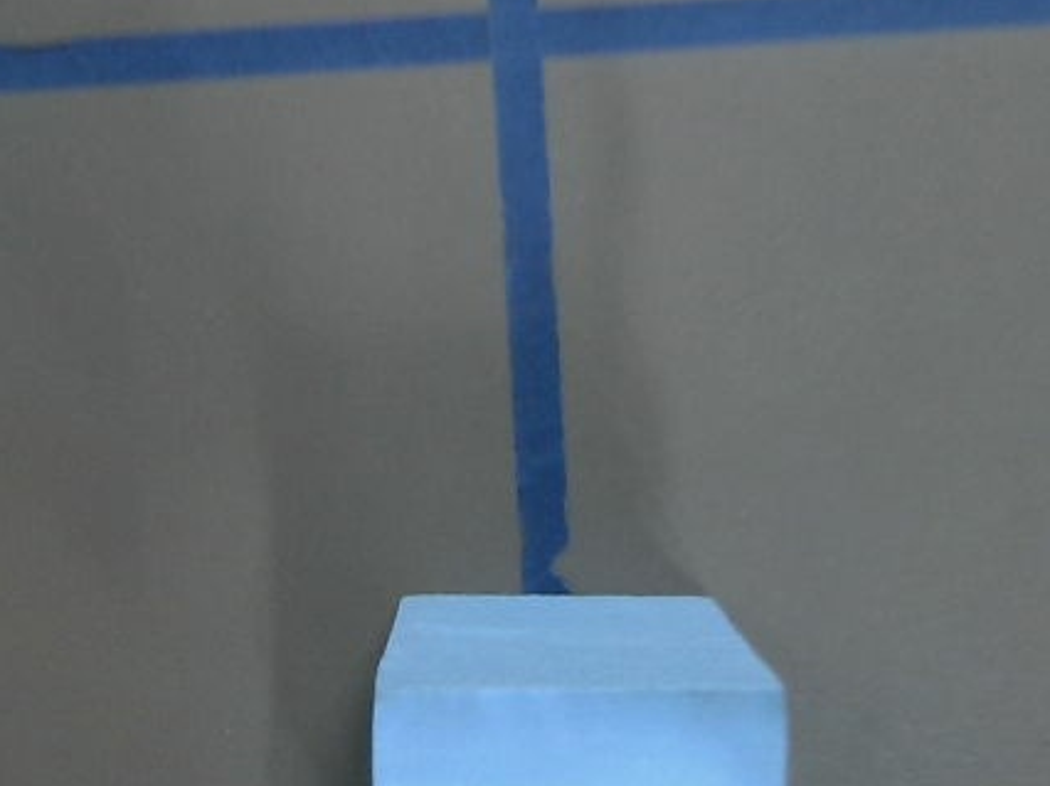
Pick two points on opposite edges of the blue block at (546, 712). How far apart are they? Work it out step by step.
Physical size ≈ 5.7 cm
Endpoints: (375, 712), (785, 712)
Apparent size = 785 - 375 = 410 px
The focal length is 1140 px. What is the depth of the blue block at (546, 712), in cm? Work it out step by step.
Depth = focal length · physical size / apparent size = 1140 · 5.7 / 410 = 15.8 cm
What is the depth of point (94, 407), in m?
0.222
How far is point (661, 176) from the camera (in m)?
0.225
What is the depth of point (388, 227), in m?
0.224
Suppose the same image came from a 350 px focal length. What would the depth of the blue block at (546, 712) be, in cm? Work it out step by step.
Depth = focal length · physical size / apparent size = 350 · 5.7 / 410 = 4.9 cm
